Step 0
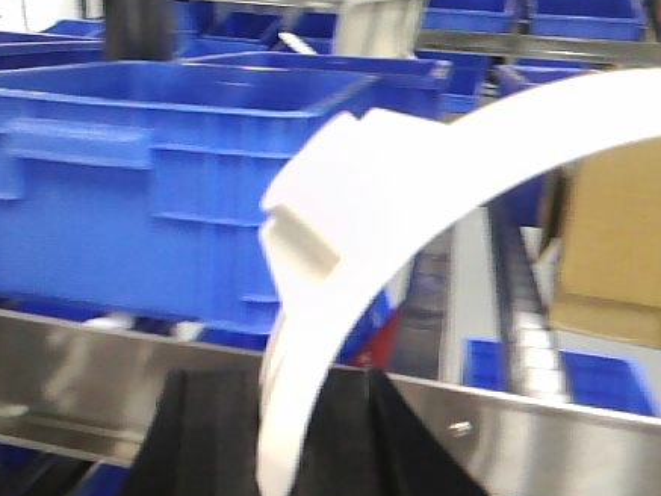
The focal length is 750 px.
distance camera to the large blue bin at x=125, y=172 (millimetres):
513
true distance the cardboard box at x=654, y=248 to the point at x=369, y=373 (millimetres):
554
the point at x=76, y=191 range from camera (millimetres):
541
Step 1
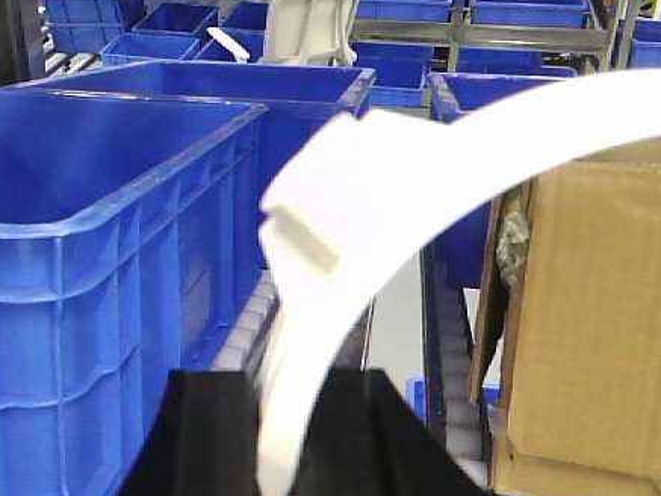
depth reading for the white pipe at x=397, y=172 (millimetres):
100
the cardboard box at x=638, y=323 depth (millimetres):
371
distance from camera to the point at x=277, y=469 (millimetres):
93
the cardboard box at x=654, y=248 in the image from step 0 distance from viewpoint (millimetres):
609
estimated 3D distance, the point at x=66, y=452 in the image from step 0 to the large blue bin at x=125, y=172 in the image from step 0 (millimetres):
195
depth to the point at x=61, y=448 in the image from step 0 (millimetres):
488
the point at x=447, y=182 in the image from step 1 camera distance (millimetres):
96
